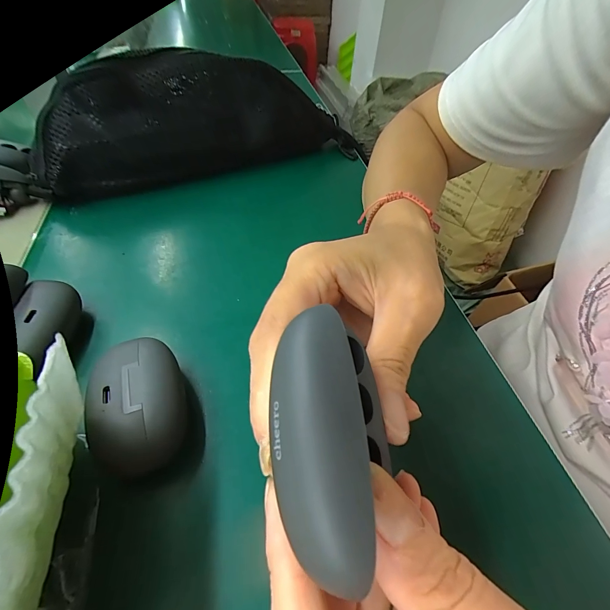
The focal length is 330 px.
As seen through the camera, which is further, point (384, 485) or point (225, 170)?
point (225, 170)

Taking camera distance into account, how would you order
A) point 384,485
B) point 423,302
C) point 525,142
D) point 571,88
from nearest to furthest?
point 384,485
point 423,302
point 571,88
point 525,142

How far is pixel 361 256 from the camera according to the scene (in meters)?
0.14

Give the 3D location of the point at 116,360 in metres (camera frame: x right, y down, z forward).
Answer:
(-0.094, 0.028, 0.166)

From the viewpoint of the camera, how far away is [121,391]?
0.15 meters

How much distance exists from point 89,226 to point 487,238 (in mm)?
943

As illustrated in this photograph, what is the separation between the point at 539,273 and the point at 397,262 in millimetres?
725

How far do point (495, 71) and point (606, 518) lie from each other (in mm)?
323

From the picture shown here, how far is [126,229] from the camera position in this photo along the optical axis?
328mm

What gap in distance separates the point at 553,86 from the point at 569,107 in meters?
0.02

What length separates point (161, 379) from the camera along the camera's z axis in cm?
16.1

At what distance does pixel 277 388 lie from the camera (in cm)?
8.9

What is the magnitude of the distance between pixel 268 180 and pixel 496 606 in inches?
14.49

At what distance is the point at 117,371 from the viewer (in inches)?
6.33

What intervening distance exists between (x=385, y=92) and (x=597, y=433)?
1282 mm

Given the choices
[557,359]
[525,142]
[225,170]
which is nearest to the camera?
[525,142]

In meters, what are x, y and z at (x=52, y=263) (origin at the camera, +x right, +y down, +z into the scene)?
(-0.235, -0.038, 0.309)

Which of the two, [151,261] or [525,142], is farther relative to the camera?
[151,261]

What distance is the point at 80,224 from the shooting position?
0.30 meters

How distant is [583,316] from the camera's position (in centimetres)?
21.8

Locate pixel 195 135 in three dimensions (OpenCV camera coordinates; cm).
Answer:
(-10.2, -15.8, 31.0)

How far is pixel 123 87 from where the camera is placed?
0.924ft

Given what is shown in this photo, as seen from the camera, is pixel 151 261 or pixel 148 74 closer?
pixel 148 74
